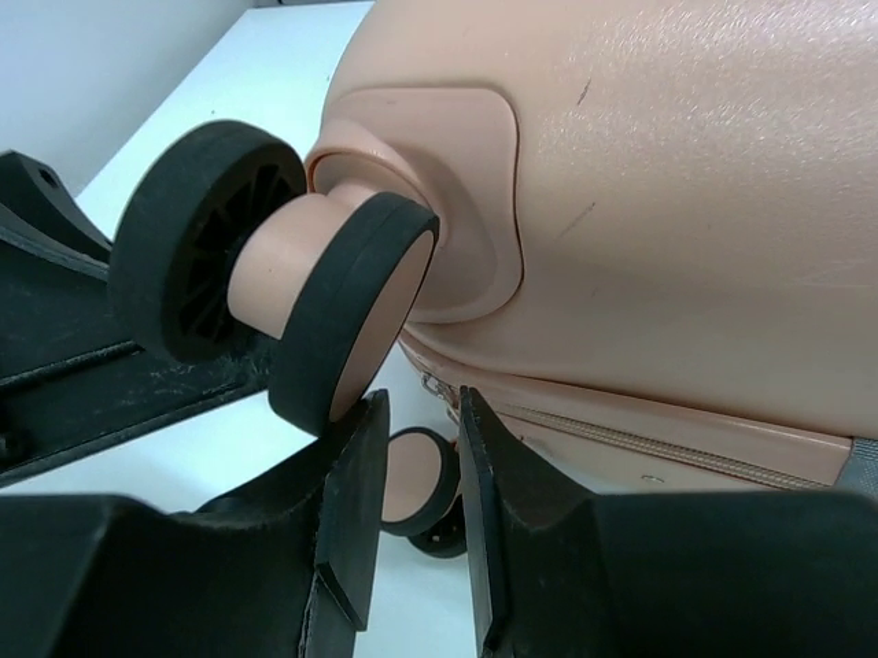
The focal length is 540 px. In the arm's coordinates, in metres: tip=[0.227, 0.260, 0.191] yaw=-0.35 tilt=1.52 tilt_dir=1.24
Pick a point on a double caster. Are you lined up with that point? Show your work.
Double caster: at (275, 261)
Going straight down, the gripper lands at: (422, 403)
Offset right in the image ≈ -0.012 m
Offset up in the image ≈ 0.003 m
Image right, in the arm's axes = (cos(yaw), sin(yaw)) = (cos(-0.35), sin(-0.35)) = (0.939, -0.343)
Image up, in the arm's axes = (-sin(yaw), cos(yaw)) = (0.343, 0.939)
Move = offset right * image right + offset up * image up = -0.012 * (0.939, -0.343) + 0.003 * (0.343, 0.939) = (-0.010, 0.007) m
New position = tip + move = (0.227, 0.260) + (-0.010, 0.007) = (0.217, 0.267) m
Distance to move = sqrt((-0.010)^2 + 0.007^2) = 0.012 m
Lined up (within 0.02 m)? 0.012 < 0.02, so yes
